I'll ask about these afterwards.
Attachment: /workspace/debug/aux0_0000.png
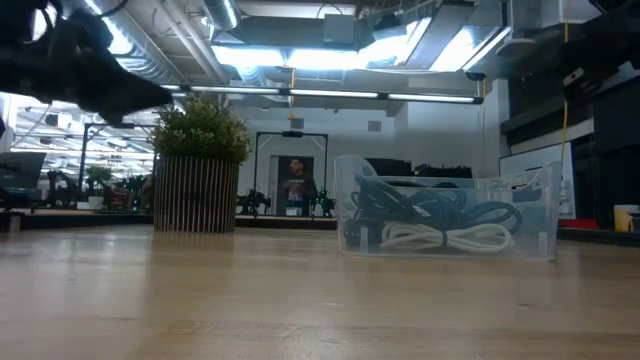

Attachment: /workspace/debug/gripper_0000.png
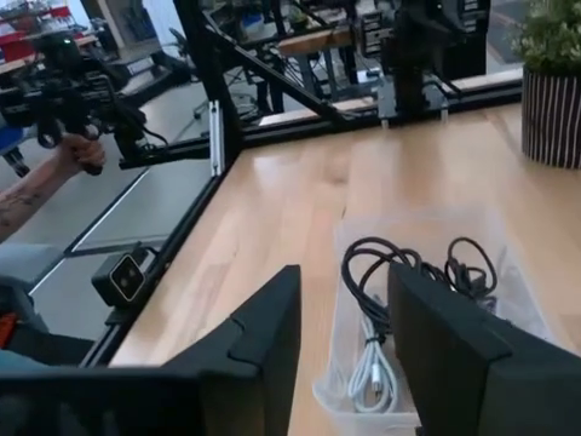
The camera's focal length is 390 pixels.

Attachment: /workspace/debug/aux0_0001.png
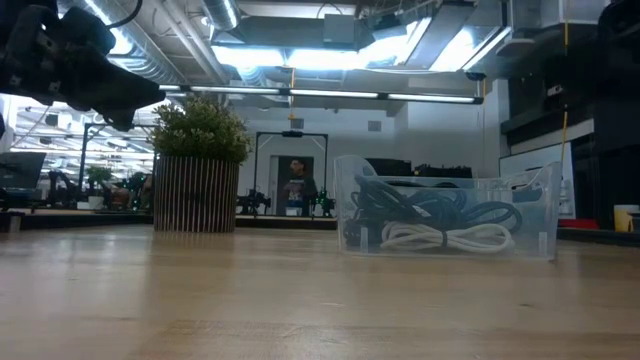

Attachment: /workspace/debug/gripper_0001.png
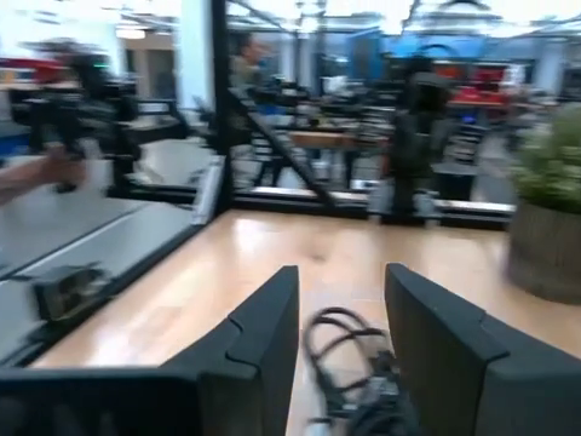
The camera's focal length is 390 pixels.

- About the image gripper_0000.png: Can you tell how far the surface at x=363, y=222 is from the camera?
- 48.1 cm
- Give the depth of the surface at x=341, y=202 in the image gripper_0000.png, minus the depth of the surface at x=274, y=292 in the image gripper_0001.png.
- 44.9 cm
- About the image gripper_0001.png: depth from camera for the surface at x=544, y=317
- 43.3 cm
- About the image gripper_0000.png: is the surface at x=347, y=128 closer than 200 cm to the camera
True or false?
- True
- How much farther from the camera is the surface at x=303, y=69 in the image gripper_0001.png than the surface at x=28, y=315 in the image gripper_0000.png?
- 228.0 cm
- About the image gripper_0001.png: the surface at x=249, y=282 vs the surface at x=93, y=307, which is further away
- The surface at x=249, y=282
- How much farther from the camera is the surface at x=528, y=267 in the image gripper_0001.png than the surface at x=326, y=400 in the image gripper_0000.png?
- 19.2 cm
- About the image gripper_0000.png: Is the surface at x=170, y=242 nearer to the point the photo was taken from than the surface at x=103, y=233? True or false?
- True
